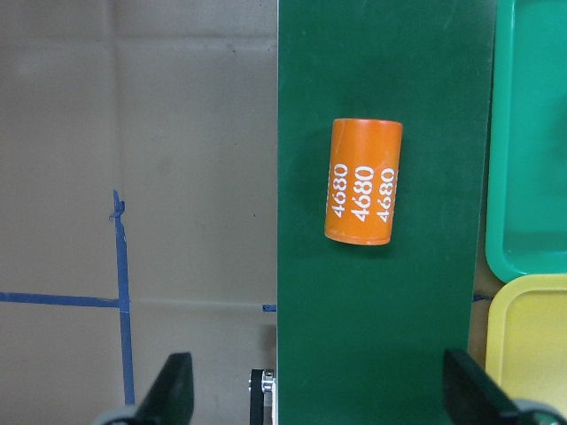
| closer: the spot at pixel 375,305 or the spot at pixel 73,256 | The spot at pixel 375,305 |
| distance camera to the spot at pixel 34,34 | 369 millimetres |
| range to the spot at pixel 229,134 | 369 millimetres |
